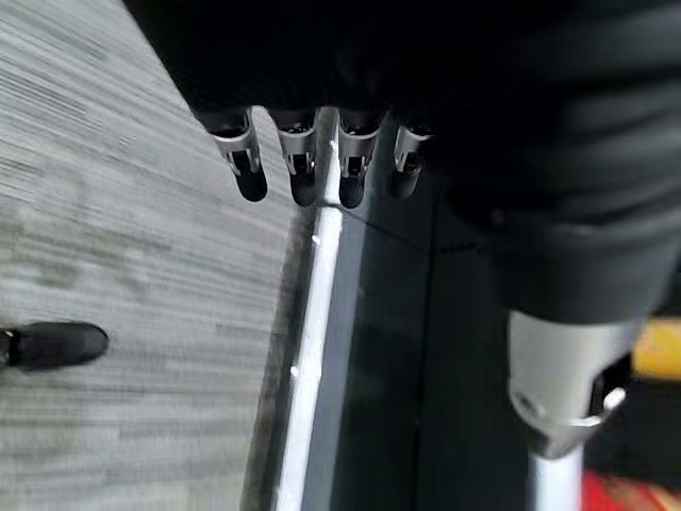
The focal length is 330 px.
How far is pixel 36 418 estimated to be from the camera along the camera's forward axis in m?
0.483

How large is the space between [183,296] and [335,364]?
311 mm

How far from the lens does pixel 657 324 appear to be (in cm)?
34.5

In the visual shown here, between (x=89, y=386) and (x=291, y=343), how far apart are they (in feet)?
1.073

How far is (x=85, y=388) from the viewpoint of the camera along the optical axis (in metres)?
0.522

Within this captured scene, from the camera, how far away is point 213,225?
26.32 inches

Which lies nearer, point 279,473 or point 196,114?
point 196,114

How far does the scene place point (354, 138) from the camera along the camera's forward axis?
136mm

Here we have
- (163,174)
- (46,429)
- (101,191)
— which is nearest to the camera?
(46,429)

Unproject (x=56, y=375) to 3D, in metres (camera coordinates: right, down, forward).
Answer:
(-0.439, 0.153, 0.503)

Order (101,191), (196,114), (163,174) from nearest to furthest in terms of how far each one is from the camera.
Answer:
(196,114) → (101,191) → (163,174)

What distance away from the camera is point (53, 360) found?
48.4cm

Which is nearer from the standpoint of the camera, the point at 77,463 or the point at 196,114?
the point at 196,114

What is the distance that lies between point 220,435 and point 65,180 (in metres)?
0.514

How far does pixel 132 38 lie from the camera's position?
2.025ft

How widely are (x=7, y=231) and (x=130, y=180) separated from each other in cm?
18.6

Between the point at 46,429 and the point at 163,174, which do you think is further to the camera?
the point at 163,174

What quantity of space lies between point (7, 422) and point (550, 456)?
0.671 m

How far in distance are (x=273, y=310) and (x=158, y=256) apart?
24.7cm

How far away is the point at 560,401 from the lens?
77mm

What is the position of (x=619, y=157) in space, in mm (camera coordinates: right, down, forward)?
(36, -15, 44)

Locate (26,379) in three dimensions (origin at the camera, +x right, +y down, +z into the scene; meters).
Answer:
(-0.467, 0.154, 0.481)

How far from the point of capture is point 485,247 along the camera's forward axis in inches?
2.48
